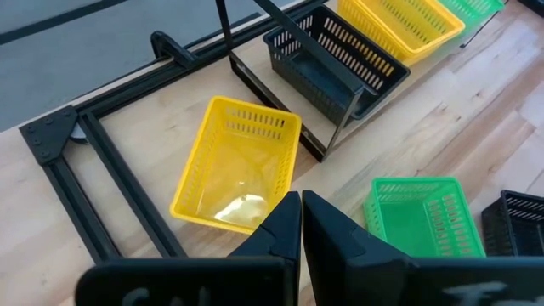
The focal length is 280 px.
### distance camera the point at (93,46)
Approximately 147.4 cm.

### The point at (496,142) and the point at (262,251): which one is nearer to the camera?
Closer: the point at (262,251)

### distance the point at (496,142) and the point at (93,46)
Approximately 178.8 cm.

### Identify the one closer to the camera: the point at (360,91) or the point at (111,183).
That would be the point at (360,91).

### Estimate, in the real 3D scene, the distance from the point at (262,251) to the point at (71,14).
Around 205.4 cm, point to point.

